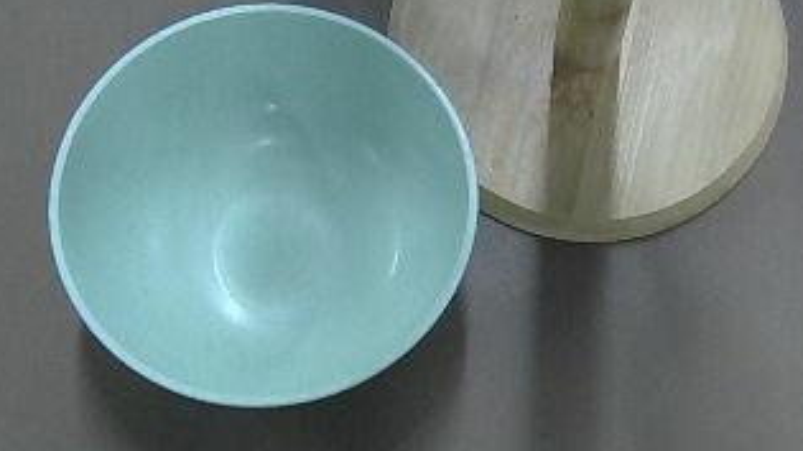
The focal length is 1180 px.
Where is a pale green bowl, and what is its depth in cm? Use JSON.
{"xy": [263, 184], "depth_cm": 42.2}
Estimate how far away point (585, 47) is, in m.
0.416
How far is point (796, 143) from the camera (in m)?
0.446
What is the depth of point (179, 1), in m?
0.448
